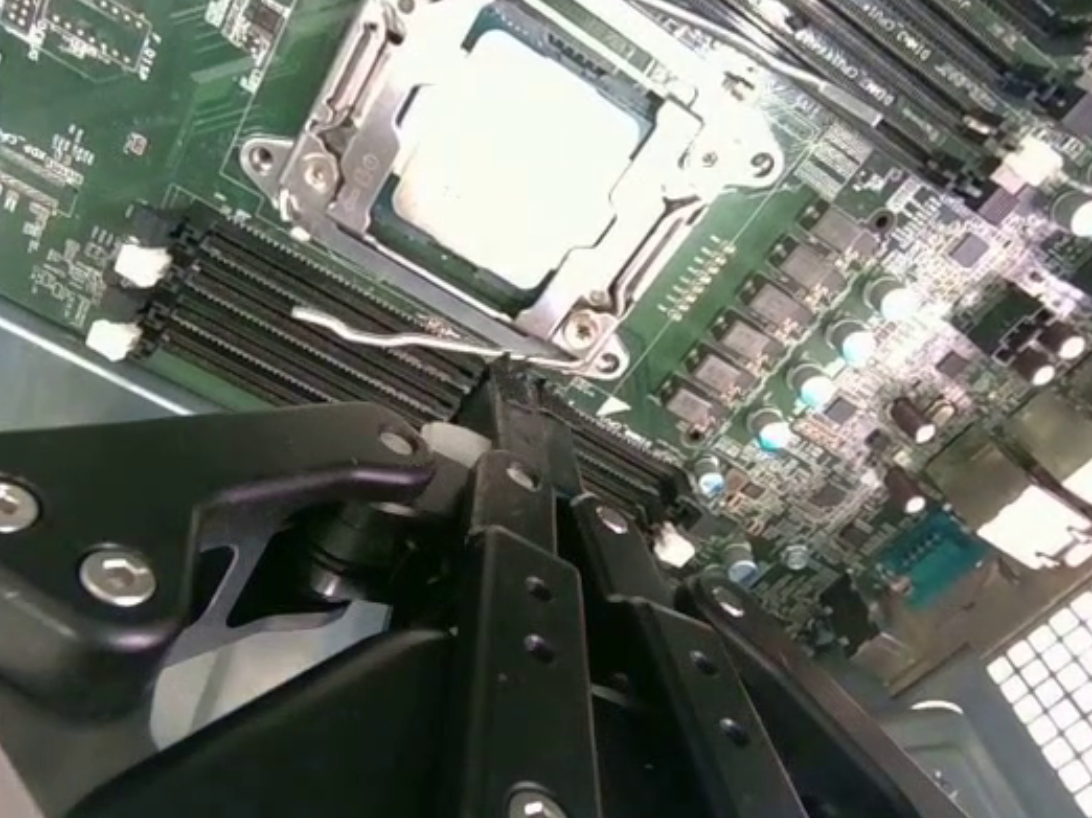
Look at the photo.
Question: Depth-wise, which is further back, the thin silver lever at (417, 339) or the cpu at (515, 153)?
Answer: the thin silver lever

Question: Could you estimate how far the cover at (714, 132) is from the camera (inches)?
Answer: 6.8 inches

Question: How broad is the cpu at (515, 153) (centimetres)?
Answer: 4.6 centimetres

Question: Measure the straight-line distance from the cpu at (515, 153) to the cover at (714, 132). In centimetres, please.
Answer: 4.2 centimetres

